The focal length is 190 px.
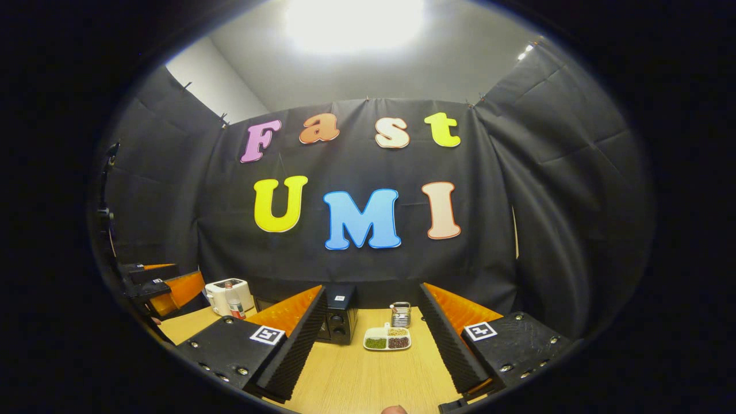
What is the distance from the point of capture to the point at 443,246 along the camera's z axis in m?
0.764

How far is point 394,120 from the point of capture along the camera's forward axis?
0.917 meters

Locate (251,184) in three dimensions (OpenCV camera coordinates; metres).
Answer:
(-0.662, -0.167, 0.872)

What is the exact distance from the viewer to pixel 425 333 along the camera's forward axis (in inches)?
19.24

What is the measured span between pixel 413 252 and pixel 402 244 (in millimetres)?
60

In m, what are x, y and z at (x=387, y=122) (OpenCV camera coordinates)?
(0.101, -0.563, 0.916)

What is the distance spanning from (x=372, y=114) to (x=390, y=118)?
0.361ft

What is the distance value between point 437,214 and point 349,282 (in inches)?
20.54

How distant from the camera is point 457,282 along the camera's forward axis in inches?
28.83

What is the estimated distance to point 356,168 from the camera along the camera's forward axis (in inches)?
33.72

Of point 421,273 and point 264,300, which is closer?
point 264,300

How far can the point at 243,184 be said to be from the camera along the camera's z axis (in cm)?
87.4

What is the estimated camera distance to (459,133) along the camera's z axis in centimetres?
90.0

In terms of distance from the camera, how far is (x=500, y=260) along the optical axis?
698 millimetres

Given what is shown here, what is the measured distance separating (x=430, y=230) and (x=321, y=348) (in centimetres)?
68.9

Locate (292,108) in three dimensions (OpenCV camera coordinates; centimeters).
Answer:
(-52.5, -79.2, 99.1)

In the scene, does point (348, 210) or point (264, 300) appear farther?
point (348, 210)

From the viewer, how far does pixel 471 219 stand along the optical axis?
2.572ft

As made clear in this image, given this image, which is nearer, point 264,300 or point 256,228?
point 264,300

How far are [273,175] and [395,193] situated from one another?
64.9cm

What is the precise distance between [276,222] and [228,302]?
19.80 inches
